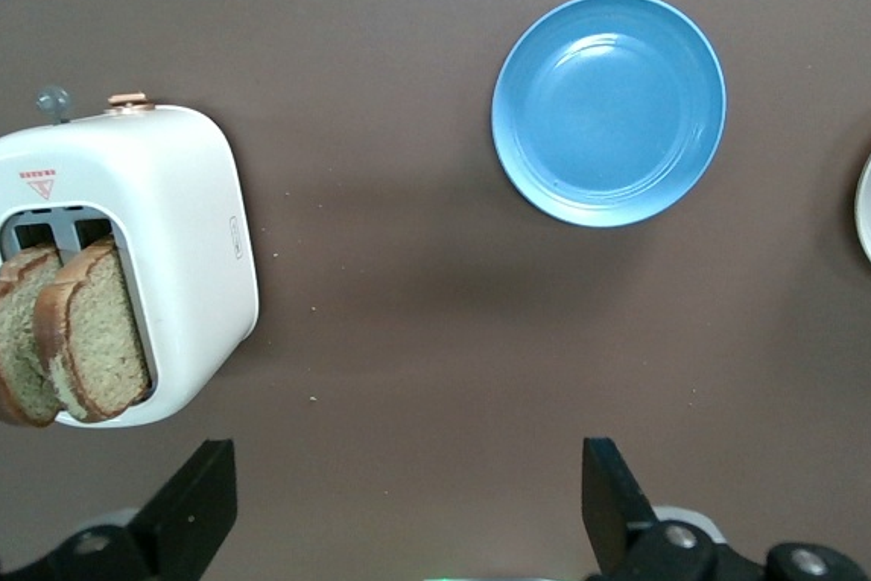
**Question:** Which way would a fan aimed from the bread slice at (12, 387) at the toaster at (145, 174) push the air, left or right as seen by the camera?
**Answer:** Right

**Question:** Which side of the bread slice at (12, 387) would I tap, right or left as seen in the image, to move it closer to the toaster at (145, 174)?
**Answer:** Left

**Question:** For a grab at the centre of this view, which way would the grab be too far relative to the blue plate at (611, 98), right or left?
**Answer:** Left

**Question:** To move the blue plate at (611, 98) toward the middle of the image, do I slide it left or right?
**Answer:** Left

**Question:** If this photo were turned upside down, which would then appear higher in it: the toaster at (145, 174) or the bread slice at (12, 387)?
**Answer:** The bread slice

